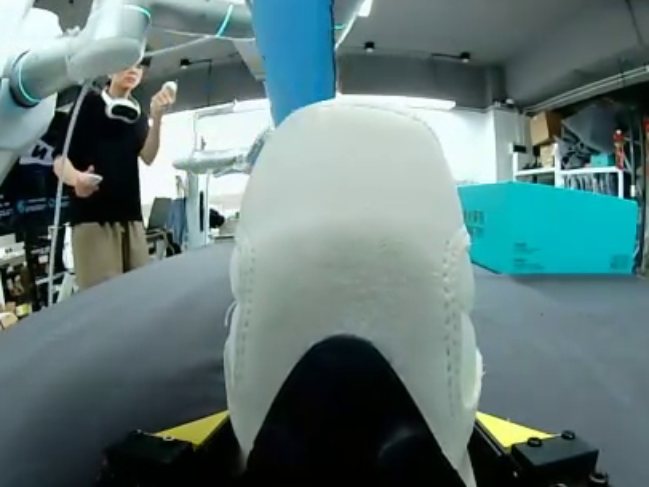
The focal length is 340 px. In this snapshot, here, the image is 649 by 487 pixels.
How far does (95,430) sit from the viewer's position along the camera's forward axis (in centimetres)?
12.1

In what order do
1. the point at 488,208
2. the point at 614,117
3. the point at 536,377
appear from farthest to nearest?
the point at 614,117
the point at 488,208
the point at 536,377

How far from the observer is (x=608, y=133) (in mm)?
2287

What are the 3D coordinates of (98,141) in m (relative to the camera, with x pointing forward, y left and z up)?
(1.093, 0.912, 0.448)

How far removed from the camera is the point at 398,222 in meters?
0.076

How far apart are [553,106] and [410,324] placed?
5495mm

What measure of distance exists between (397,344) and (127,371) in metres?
0.202

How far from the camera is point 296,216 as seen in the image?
0.080 metres

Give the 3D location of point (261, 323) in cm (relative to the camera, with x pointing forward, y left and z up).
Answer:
(7.6, 1.5, -1.8)

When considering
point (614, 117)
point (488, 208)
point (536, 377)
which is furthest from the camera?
point (614, 117)

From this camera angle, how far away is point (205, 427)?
8.7 centimetres

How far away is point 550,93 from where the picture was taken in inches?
145.35

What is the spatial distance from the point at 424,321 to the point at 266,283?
37mm

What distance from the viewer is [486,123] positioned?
4721 millimetres

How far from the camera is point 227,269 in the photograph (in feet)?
1.824

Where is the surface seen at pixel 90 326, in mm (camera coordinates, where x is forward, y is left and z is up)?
(276, 243, -73)

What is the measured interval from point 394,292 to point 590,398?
15.3 cm

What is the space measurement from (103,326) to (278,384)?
29.8 centimetres

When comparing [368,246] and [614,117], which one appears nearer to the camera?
[368,246]

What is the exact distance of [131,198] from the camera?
1.314m

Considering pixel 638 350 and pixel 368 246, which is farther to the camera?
pixel 638 350

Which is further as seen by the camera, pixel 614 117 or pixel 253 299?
pixel 614 117

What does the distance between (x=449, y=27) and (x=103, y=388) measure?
4970 millimetres
